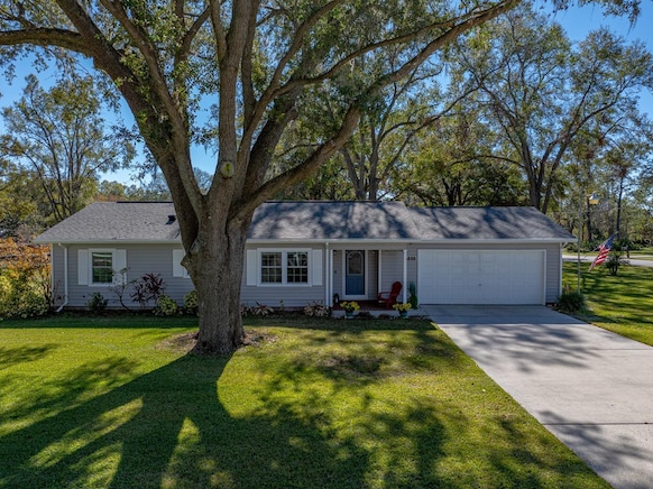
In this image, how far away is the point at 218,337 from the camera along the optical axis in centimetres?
805

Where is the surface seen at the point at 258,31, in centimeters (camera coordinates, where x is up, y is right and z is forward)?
(576, -184, 1087)

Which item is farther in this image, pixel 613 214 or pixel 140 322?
pixel 613 214

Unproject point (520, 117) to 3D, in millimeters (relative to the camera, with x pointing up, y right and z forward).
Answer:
(6662, 10117, 20969)

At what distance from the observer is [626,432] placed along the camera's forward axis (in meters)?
4.75

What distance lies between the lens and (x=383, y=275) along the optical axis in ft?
45.6

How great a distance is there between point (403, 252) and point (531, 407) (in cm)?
836

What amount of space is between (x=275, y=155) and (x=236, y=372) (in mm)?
14330

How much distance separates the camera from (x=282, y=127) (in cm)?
853

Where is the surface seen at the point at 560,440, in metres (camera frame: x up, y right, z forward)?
(-2.21, 2.64, 4.56)

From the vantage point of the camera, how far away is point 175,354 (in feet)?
26.3

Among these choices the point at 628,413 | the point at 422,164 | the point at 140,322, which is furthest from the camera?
the point at 422,164

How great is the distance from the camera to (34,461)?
408 centimetres

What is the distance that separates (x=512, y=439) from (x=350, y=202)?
12.2 metres

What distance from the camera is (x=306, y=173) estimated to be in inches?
316

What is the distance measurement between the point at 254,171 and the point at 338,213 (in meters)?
6.52

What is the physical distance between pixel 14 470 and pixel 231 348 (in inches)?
176

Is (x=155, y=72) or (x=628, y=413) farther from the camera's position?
(x=155, y=72)

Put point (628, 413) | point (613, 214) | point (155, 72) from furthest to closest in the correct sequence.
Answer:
point (613, 214) → point (155, 72) → point (628, 413)

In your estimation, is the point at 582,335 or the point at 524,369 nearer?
the point at 524,369

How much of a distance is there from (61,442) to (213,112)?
9707 millimetres

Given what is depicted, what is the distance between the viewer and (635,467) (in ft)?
13.1

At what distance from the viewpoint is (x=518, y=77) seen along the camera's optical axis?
21451 millimetres
